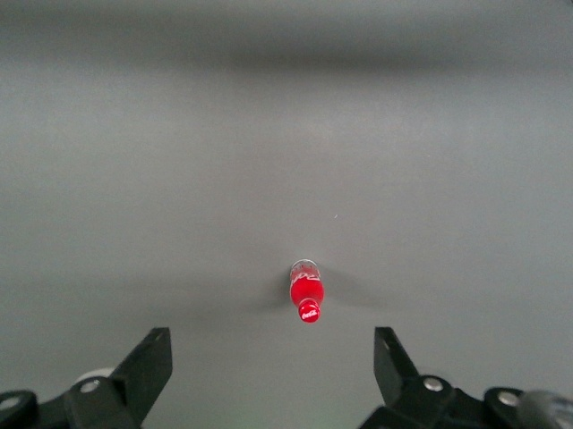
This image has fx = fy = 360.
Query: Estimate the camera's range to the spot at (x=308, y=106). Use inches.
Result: 23.5
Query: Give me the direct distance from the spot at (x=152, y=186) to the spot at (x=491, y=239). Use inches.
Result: 23.6
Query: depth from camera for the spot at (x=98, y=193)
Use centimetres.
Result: 61.8
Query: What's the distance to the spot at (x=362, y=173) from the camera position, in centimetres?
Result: 61.4
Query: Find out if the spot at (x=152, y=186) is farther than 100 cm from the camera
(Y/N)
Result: N
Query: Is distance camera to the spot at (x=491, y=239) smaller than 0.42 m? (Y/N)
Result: N
